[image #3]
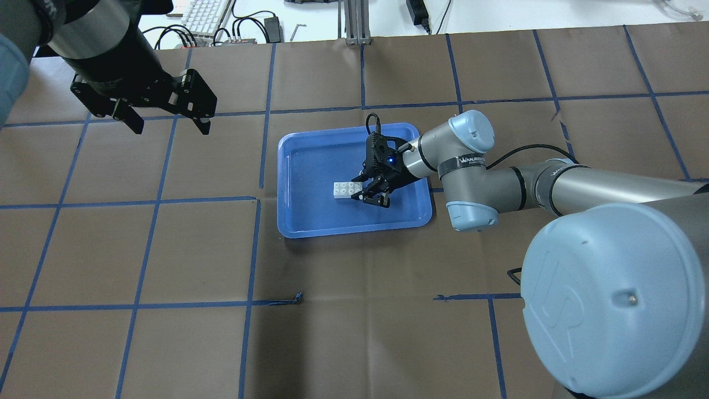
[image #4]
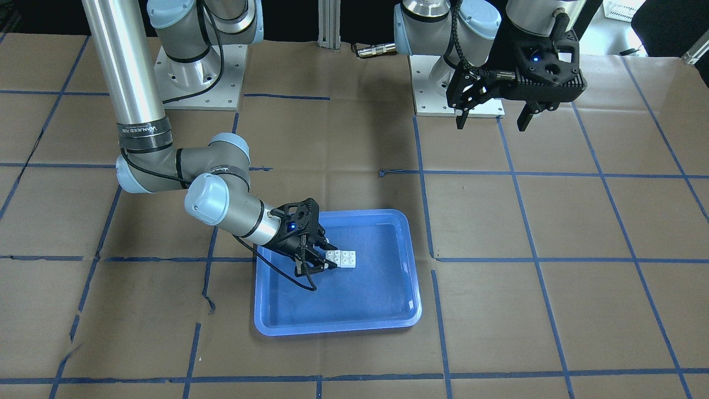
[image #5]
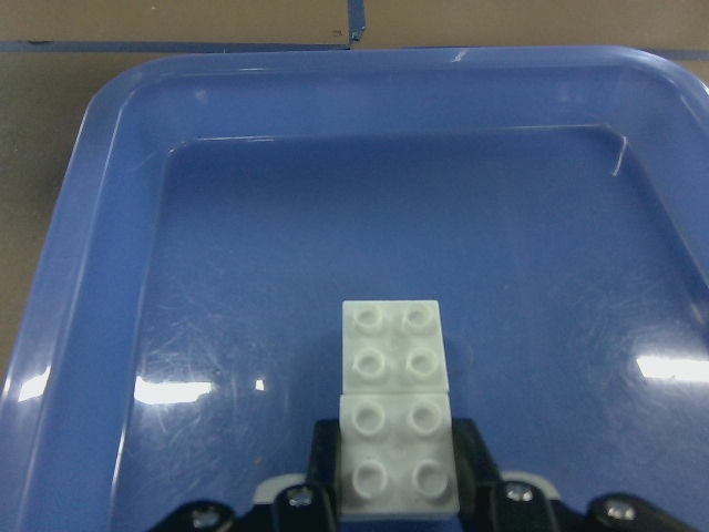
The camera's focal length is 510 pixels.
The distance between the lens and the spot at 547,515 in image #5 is 105 mm.
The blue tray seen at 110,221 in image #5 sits 187 mm from the camera.
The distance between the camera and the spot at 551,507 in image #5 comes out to 108 mm.
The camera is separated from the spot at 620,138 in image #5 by 251 mm.
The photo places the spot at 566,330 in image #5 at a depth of 190 mm.
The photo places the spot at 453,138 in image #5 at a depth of 248 mm.
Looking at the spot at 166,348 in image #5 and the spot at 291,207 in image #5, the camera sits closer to the spot at 166,348 in image #5.
